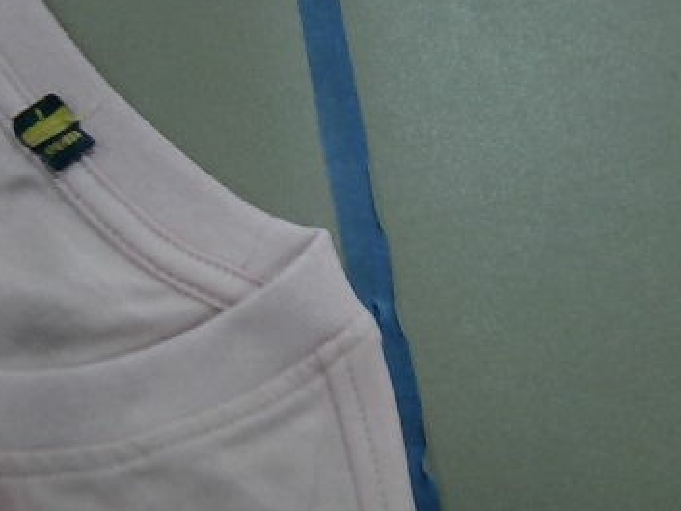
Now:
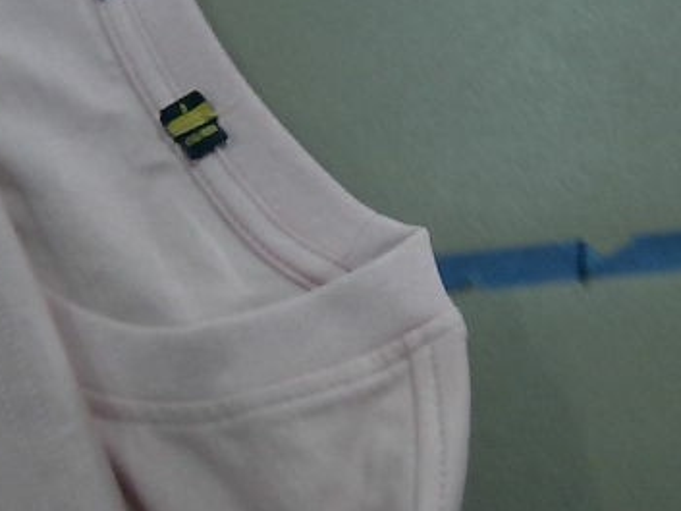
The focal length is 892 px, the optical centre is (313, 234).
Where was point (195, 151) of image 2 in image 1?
moved
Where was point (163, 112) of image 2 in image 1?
moved
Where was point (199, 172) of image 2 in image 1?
moved
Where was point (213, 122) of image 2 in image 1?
moved
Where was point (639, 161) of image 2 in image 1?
out of view
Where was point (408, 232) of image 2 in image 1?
moved
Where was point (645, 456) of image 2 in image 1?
out of view
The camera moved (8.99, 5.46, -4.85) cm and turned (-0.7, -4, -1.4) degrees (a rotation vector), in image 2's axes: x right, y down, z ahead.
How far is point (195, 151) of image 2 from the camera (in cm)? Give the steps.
In image 1: it moved, so can't triangulate
Depth by eye ≈ 21.9 cm
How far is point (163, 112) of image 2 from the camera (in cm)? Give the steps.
In image 1: it moved, so can't triangulate
Depth by eye ≈ 22.3 cm
